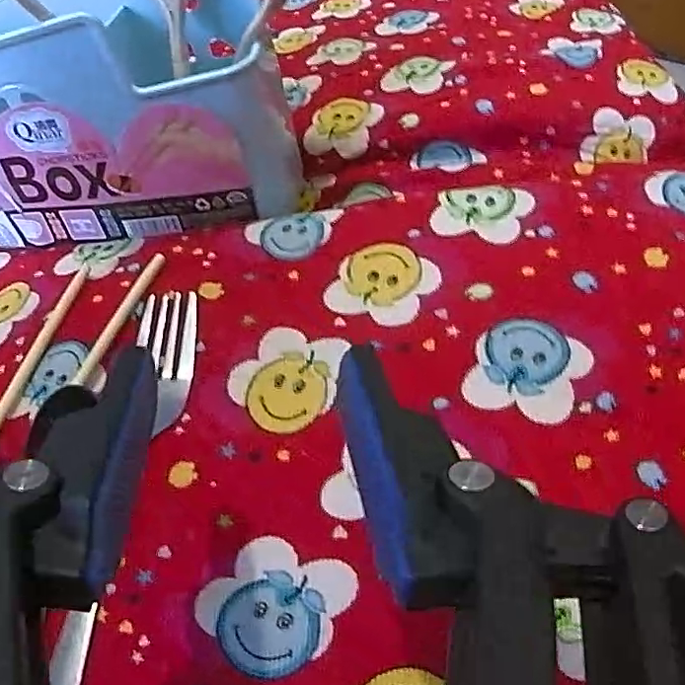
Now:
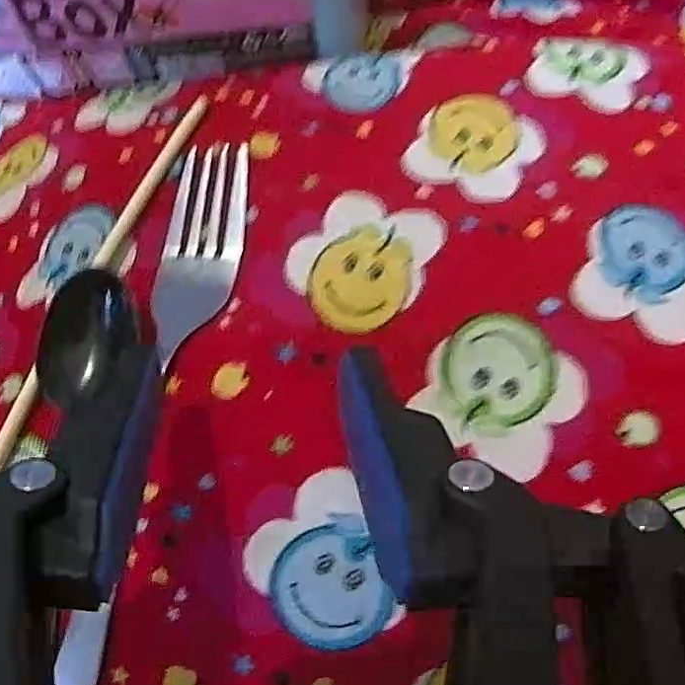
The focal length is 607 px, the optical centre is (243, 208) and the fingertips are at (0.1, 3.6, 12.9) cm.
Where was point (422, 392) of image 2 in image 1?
[337, 475]
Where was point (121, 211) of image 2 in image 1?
[93, 345]
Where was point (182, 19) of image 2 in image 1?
[144, 185]
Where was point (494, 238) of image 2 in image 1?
[396, 354]
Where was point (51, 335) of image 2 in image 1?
[37, 436]
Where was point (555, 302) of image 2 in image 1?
[446, 400]
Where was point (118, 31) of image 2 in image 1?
[91, 194]
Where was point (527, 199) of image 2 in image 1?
[425, 322]
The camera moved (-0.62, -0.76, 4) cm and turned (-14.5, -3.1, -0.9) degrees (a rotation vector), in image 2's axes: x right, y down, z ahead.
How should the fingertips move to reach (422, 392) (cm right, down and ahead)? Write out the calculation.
In image 1: (337, 475)
Lens distortion: too large to triangulate
Depth by eye ≈ 12.6 cm
Right of the camera ≈ 4.0 cm
Down from the camera ≈ 4.1 cm
Offset = (right, down, depth) − fingertips = (4.0, 4.1, 12.6) − (0.1, 3.6, 12.9) = (3.9, 0.5, -0.3) cm
Between the fingers? maybe
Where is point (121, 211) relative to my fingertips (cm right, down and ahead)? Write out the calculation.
In image 1: (93, 345)
Lens distortion: too large to triangulate
Depth by eye ≈ 17.9 cm
Right of the camera = (x − centre x) × depth ÷ focal length = (121 − 243) × 17.9 ÷ 607 = -3.6 cm
Down from the camera = (y − centre y) × depth ÷ focal length = (211 − 208) × 17.9 ÷ 607 = 0.1 cm
Offset = (right, down, depth) − fingertips = (-3.6, 0.1, 17.9) − (0.1, 3.6, 12.9) = (-3.7, -3.5, 5.0) cm
Between the fingers? no
